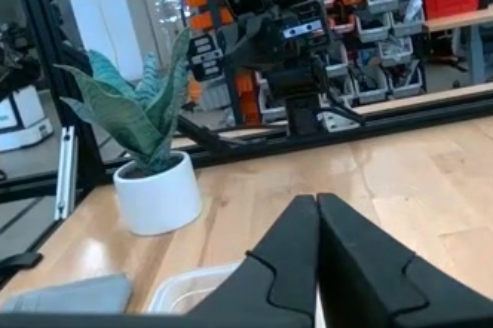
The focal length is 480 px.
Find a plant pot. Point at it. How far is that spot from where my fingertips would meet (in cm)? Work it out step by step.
Where the fingertips would meet: pixel (313, 212), depth ≈ 10.9 cm
Plant pot: pixel (161, 198), depth ≈ 56.6 cm
Ahead = object depth - fingertip depth = 56.6 - 10.9 = 45.7 cm
Right of the fingertips ≈ -13.5 cm
Down from the fingertips ≈ 6.1 cm
Total distance = √(ahead² + right² + down²) = √(45.7² + (-13.5)² + 6.1²) = 48.0 cm
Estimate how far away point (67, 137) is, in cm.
74.9
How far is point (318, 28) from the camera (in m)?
0.560
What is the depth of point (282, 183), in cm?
65.0
